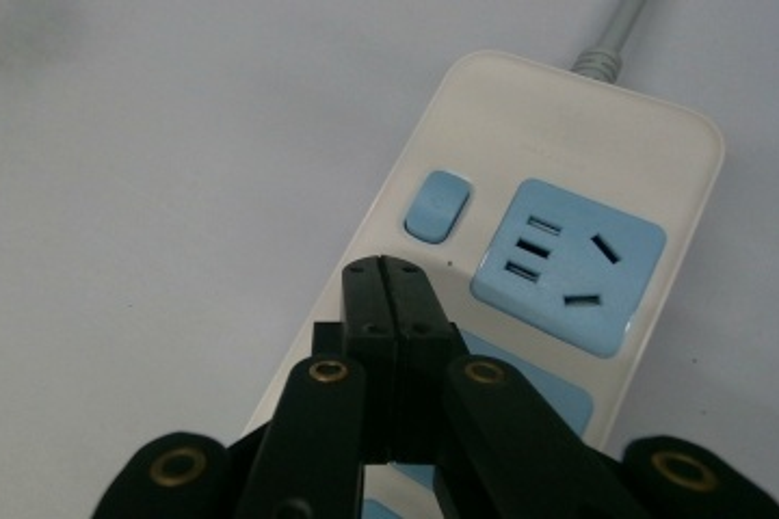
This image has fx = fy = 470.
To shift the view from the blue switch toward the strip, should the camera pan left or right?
Right
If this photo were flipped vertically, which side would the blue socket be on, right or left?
Right
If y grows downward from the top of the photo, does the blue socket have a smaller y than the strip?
No
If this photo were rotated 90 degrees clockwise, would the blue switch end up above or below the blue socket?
Above
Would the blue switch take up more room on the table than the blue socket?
No
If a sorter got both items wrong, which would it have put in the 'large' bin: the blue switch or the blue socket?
The blue switch
